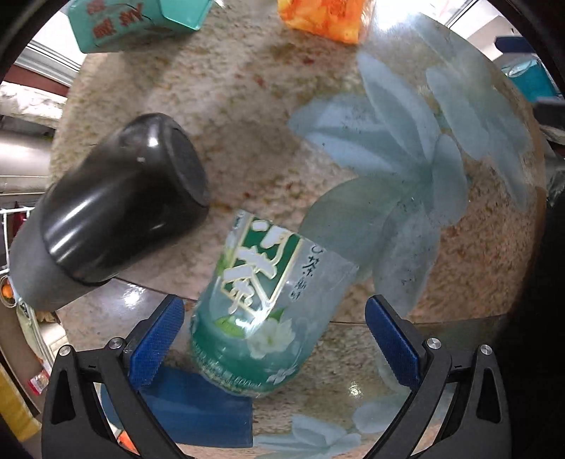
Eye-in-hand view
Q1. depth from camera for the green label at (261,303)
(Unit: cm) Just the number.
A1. 7.4

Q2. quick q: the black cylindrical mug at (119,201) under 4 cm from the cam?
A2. Nope

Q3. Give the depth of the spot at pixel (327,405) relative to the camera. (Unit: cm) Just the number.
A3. 15.5

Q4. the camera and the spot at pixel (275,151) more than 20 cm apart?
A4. Nope

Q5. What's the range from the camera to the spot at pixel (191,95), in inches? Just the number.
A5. 4.8

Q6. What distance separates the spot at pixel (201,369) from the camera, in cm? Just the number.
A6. 8.5

